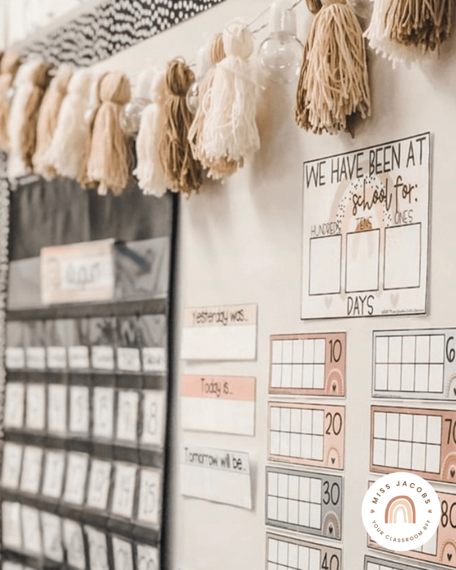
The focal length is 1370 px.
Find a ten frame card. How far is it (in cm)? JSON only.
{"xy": [308, 364], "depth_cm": 160.7}
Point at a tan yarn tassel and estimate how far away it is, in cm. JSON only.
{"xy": [198, 120], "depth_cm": 167.9}
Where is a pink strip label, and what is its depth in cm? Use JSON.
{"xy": [219, 387], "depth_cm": 173.6}
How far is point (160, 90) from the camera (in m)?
1.773
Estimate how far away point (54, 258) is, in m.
2.071
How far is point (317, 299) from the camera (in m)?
1.599
